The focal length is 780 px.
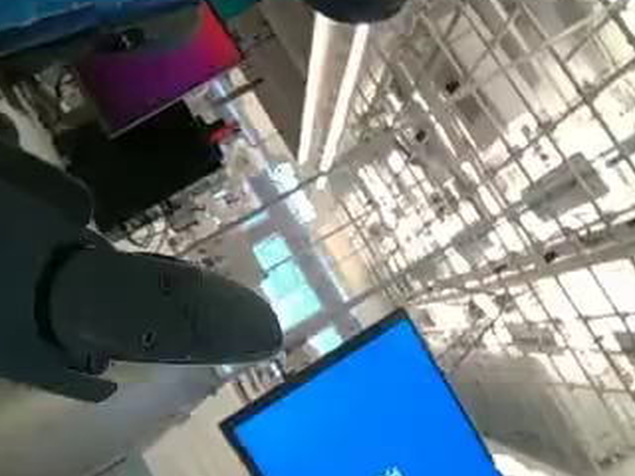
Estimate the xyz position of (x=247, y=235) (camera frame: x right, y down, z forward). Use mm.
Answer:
(-481, -24, 5241)

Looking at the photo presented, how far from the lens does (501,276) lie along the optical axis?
596.6 centimetres

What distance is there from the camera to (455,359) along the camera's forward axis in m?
5.983

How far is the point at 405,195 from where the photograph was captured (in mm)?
5829

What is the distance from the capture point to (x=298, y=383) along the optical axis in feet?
3.774

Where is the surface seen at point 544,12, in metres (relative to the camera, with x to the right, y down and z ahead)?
(1.190, -1.190, 4.144)

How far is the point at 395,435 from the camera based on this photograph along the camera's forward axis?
1.184m

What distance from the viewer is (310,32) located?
16.843 feet

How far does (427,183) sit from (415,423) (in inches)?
188.61

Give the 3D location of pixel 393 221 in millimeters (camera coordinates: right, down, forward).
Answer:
(552, -131, 5819)

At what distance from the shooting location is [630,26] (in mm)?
3527

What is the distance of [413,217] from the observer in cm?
587.7

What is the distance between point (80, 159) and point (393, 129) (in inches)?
180.15

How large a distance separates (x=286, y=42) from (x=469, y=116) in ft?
4.503

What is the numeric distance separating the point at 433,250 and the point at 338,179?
91.8cm

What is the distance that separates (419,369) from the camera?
119.6cm

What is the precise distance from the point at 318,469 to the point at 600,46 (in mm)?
3294

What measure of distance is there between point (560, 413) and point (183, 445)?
4.789 metres
